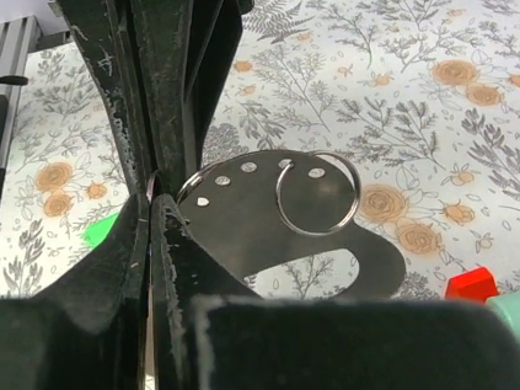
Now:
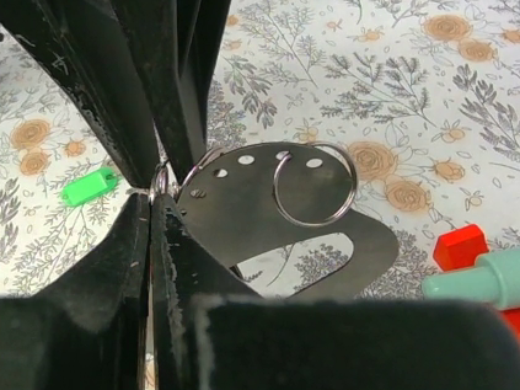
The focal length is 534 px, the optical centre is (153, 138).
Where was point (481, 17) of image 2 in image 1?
[488, 62]
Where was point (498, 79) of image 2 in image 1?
[505, 123]
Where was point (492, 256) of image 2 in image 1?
[502, 299]
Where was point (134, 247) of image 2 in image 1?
on the gripper
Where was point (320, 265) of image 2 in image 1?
hidden
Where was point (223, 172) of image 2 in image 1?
moved
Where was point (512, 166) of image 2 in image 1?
out of view
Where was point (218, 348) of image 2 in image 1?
on the gripper
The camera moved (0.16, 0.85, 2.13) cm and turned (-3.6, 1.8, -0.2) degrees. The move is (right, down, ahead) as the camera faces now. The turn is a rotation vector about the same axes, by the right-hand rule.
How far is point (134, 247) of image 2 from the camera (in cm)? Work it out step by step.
Same point in image 1: it moves with the camera, so can't triangulate
Depth by eye ≈ 10.2 cm
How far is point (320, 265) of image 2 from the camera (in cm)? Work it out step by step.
Same point in image 1: hidden, so can't triangulate
Depth by eye ≈ 35.8 cm
